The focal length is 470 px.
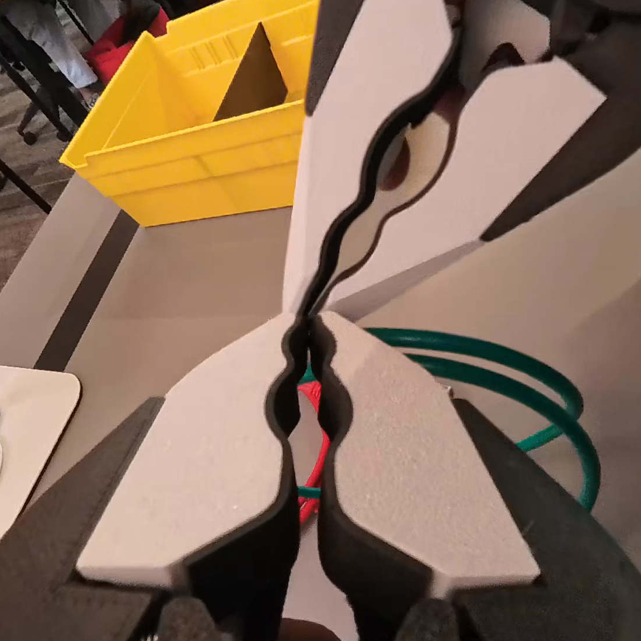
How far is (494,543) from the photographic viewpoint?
6.5 centimetres

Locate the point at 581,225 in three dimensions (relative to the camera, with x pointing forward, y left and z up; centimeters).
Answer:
(32.4, -17.3, 6.1)

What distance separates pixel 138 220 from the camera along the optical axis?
51.4cm

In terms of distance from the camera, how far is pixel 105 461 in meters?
0.078

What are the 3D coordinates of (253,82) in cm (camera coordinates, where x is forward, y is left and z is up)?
(49.4, 6.9, 23.5)

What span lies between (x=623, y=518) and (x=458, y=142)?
204 millimetres

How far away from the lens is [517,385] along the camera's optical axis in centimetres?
15.7

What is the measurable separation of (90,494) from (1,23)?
8.668 feet

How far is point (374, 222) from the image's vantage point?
0.380 meters

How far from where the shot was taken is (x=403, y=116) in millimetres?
131

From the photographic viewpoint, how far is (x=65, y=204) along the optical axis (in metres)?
0.636

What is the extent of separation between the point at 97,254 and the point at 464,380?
49.5cm

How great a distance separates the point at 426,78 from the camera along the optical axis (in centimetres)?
12.4

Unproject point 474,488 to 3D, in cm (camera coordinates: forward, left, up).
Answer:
(7.4, -2.4, -2.7)

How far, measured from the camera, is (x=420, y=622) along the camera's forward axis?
0.179ft
